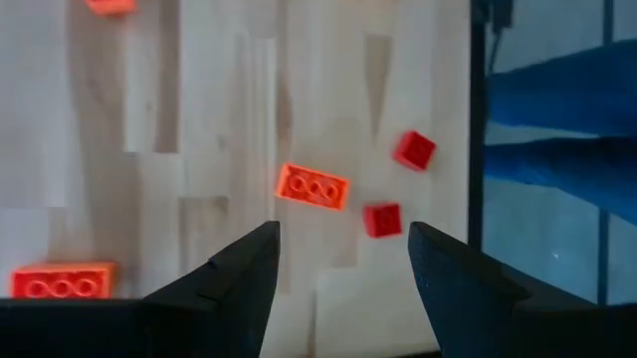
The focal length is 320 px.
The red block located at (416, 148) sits 24.9 cm from the gripper's fingertips.
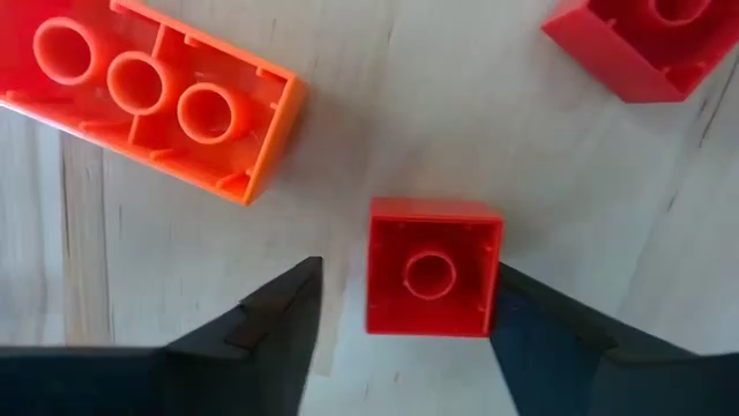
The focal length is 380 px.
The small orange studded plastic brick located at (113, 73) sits 8.8 cm from the gripper's fingertips.
